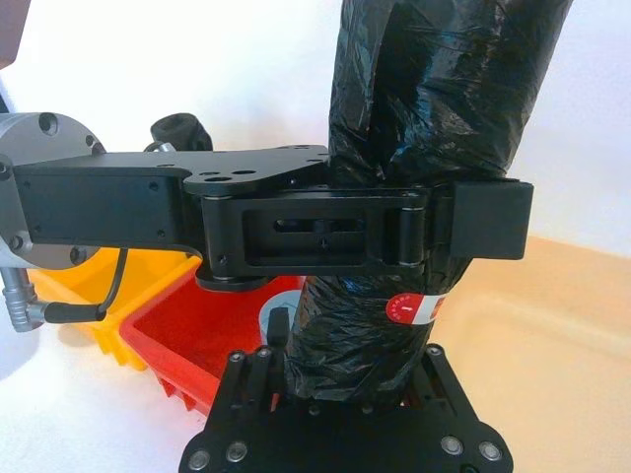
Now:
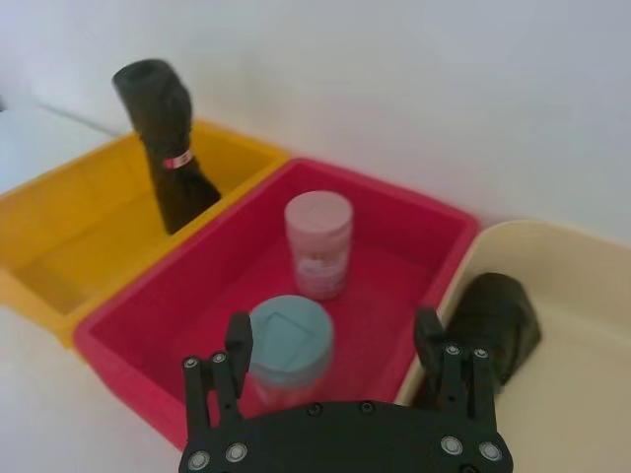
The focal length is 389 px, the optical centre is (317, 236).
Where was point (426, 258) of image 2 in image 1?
hidden
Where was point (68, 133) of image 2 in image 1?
hidden
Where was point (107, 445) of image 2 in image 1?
[143, 430]
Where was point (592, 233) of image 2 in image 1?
[548, 236]
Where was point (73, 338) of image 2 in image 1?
[120, 331]
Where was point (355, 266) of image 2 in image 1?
hidden
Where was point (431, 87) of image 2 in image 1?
hidden
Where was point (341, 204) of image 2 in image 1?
hidden
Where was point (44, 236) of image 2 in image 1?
[83, 264]
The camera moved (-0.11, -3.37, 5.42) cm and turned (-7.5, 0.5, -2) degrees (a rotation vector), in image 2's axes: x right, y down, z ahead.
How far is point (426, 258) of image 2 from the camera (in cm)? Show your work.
Same point in image 1: hidden, so can't triangulate
Depth by eye ≈ 34.2 cm
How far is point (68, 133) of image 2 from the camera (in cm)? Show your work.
Same point in image 1: hidden, so can't triangulate
Depth by eye ≈ 55.6 cm
